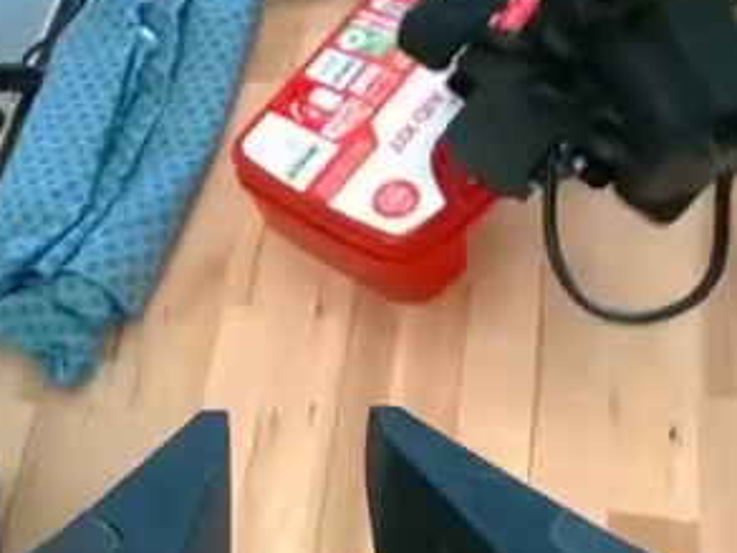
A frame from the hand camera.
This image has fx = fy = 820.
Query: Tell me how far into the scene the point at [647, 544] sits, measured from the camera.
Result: That's 47.9 centimetres.
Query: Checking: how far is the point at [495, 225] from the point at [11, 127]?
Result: Looks like 44.2 centimetres.
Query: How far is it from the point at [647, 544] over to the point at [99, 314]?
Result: Approximately 38.4 centimetres.
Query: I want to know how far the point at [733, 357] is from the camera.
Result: The point at [733, 357] sits about 52.5 centimetres away.
